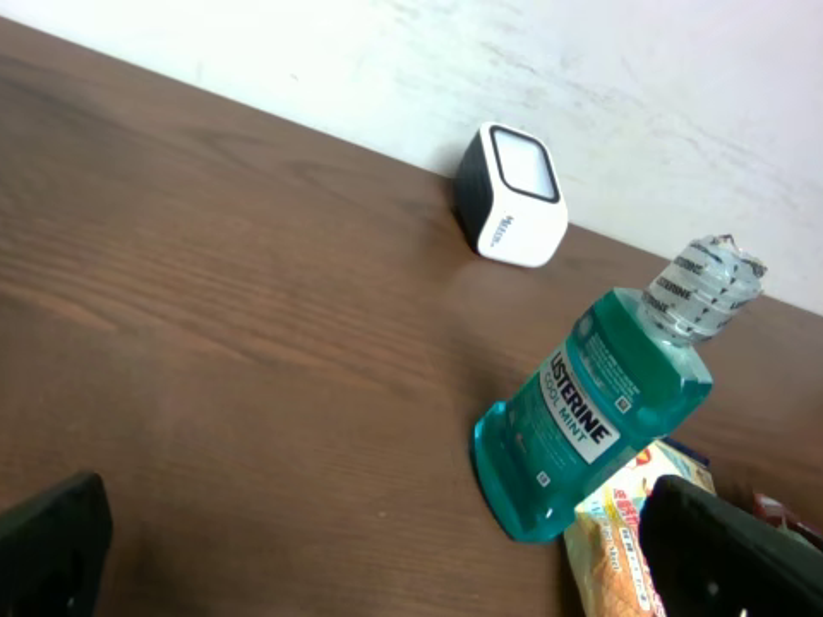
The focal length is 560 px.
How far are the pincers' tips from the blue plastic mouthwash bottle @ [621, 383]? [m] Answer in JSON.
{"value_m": 0.183}
